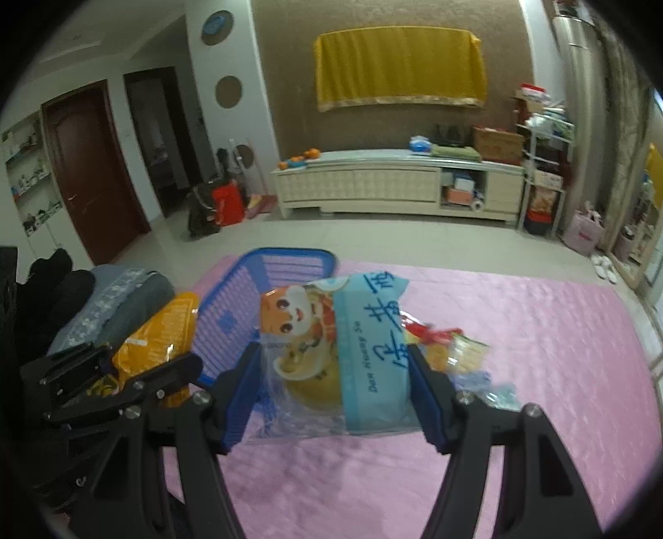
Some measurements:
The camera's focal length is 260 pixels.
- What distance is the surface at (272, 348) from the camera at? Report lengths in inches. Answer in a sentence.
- The surface at (272, 348) has a depth from the camera of 4.1 inches.
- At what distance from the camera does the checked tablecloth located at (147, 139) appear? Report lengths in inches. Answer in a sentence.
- I don't see a checked tablecloth.
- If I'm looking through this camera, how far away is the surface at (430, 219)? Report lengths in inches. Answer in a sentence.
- Looking through the camera, the surface at (430, 219) is about 60.5 inches away.
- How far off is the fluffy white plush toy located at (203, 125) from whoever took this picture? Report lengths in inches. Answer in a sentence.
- I can't tell, because I don't see any fluffy white plush toy.
